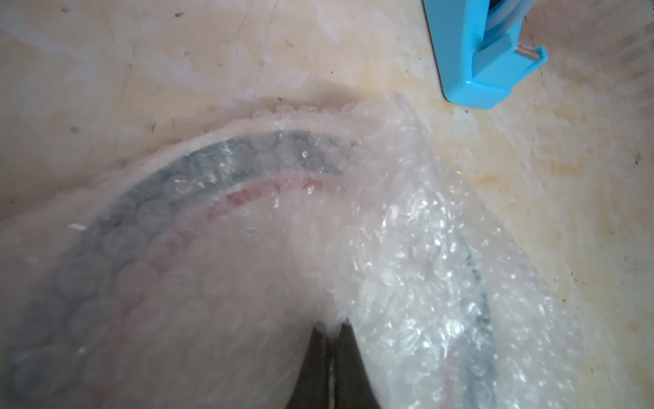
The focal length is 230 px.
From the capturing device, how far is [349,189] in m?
0.11

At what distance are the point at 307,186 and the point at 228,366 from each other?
73 mm

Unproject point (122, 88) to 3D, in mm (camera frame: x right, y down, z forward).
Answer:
(-86, -44, 95)

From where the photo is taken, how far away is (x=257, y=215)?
0.319 ft

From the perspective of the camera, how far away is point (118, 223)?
8.3 cm

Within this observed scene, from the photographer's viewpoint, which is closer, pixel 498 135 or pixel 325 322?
pixel 325 322

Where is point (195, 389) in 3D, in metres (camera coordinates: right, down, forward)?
(-0.048, 0.064, 0.083)

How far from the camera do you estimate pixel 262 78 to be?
116mm

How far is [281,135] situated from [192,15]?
0.237 ft

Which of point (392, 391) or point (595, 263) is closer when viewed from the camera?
point (392, 391)

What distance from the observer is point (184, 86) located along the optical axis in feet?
0.34

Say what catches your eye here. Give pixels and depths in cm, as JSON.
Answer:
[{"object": "bubble wrap", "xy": [407, 248], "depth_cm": 10.6}]

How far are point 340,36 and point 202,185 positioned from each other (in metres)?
0.12

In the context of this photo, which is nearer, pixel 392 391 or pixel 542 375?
pixel 392 391

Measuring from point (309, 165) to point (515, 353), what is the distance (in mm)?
141

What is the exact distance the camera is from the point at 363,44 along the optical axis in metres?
0.14

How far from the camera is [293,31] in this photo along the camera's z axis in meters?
0.13

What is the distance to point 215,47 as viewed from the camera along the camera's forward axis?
0.364 ft
